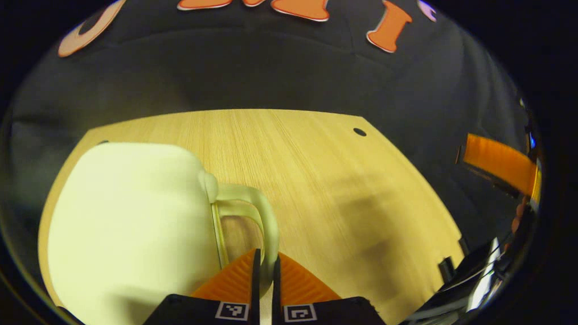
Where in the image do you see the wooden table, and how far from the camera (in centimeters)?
(314, 172), 42.0 centimeters

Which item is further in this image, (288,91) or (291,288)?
(288,91)

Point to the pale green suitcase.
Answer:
(131, 229)

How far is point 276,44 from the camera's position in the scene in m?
0.396

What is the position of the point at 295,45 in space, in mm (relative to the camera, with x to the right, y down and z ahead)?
(32, -379, 420)

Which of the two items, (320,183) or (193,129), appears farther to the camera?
(193,129)

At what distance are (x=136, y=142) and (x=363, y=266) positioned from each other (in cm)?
65.4

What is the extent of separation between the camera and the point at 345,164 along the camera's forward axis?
18.59 inches

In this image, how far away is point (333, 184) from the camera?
40.2 cm

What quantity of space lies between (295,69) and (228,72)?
0.195 meters

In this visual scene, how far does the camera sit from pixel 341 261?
25.8 cm

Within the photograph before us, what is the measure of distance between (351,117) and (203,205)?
0.715 meters

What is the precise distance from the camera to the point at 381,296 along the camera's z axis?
0.680ft

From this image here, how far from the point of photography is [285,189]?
36.2 cm

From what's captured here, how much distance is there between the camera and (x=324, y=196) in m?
0.367

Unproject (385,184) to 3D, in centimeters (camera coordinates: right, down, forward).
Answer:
(26.3, 5.9, 44.4)

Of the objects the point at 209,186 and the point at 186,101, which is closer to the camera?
the point at 209,186

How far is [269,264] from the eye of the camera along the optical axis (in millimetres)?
120

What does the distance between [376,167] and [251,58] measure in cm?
49.0
